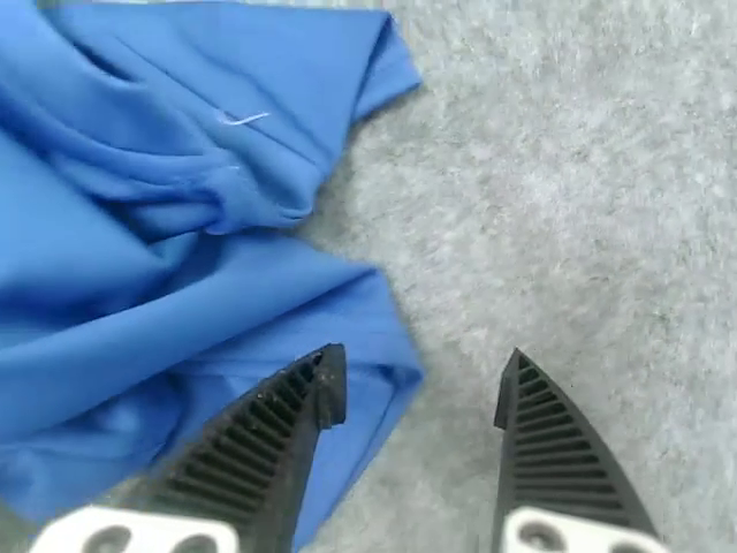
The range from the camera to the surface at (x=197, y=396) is 0.176 meters.
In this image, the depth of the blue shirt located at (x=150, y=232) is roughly 0.152 meters.
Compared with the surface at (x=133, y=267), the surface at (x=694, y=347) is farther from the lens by 0.066 meters.
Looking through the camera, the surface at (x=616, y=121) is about 0.195 meters away.
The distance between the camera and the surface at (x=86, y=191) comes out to 0.144 meters.
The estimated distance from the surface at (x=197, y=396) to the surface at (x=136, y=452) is 0.026 meters.
